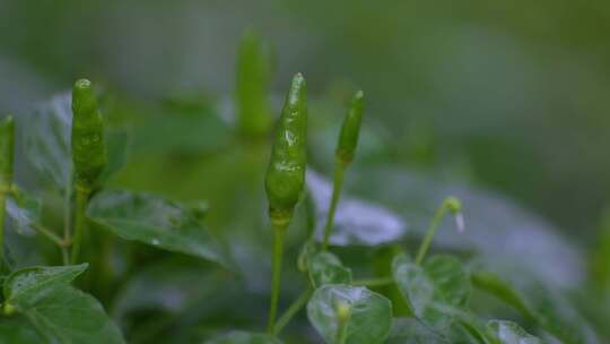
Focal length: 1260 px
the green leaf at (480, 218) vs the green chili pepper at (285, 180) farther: green leaf
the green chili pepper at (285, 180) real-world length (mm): 49
